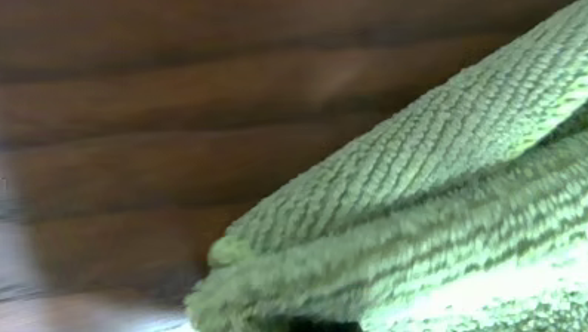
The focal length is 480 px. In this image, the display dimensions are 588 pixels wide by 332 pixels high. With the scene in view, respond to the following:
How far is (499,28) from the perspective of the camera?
8.0 centimetres

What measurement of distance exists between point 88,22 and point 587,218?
85 mm

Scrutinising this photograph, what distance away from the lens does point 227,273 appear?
8.2 centimetres

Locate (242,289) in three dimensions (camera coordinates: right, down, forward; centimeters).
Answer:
(-0.9, 2.1, 8.1)

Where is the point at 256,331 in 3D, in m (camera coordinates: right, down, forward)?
(-0.006, 0.029, 0.084)

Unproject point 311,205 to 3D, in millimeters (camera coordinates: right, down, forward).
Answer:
(3, 7, 81)

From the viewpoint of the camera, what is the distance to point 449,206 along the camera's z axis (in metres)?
0.081

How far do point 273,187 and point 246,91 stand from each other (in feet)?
0.057

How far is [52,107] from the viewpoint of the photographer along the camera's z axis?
0.235 feet

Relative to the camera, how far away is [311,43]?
75 millimetres

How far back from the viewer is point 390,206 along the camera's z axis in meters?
0.082

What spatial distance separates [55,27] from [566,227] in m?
0.086

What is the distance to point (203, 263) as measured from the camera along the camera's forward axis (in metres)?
0.086

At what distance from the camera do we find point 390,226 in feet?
0.266

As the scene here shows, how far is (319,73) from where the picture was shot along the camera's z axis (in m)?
0.077

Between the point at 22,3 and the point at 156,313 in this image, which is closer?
the point at 22,3

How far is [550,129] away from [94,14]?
0.074m

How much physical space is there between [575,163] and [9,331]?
0.332 feet
